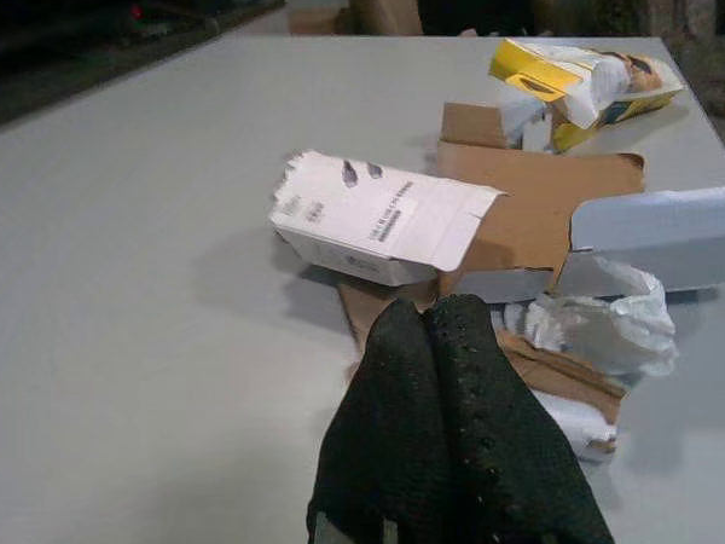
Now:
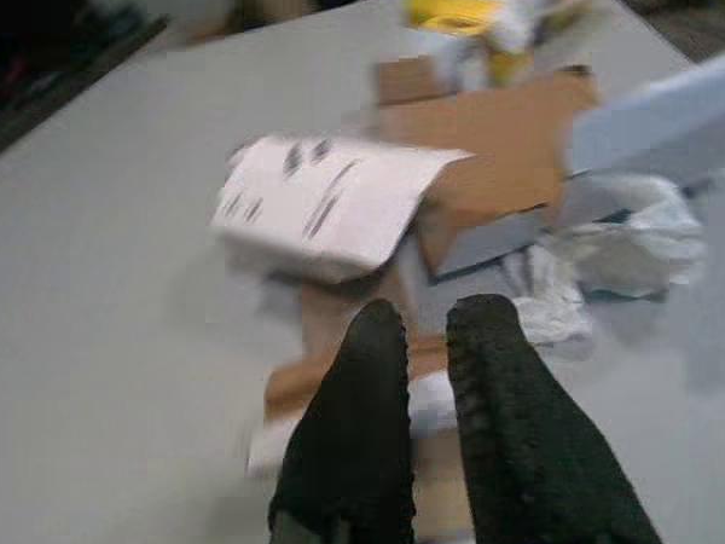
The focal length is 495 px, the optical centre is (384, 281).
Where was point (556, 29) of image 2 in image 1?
[628, 115]
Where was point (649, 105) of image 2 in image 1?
[659, 210]
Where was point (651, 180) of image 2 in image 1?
[641, 274]
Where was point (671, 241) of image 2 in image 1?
[644, 331]
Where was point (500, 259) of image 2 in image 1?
[502, 306]
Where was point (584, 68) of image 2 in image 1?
[639, 157]
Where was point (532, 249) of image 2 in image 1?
[531, 305]
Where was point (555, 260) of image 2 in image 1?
[547, 321]
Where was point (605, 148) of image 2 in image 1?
[611, 235]
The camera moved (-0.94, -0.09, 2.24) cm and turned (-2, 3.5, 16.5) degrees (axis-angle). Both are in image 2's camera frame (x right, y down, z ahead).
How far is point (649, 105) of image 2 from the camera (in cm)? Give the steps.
Match in image 1: (659, 210)
Lens distortion: small
With the camera's turn undone = (659, 210) rotated by (2, -3.5, -16.5) degrees = (590, 125)
Parallax in x = 590 - 649 = -59 px
Pixels from centre = 590 - 384 = 206 px
Depth = (focal length * move right - pixels from centre * move ahead) / parallax = (495 * (-0.94) - 206 * 2.24) / (-59) = (-465.3 - 461.44) / (-59) = -926.74 / (-59) = 15.7 cm
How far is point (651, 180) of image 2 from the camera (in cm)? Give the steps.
Match in image 1: (641, 274)
Lens distortion: small
With the camera's turn undone = (641, 274) rotated by (2, -3.5, -16.5) degrees = (590, 191)
Parallax in x = 590 - 651 = -61 px
Pixels from centre = 590 - 384 = 206 px
Depth = (focal length * move right - pixels from centre * move ahead) / parallax = (495 * (-0.94) - 206 * 2.24) / (-61) = (-465.3 - 461.44) / (-61) = -926.74 / (-61) = 15.2 cm
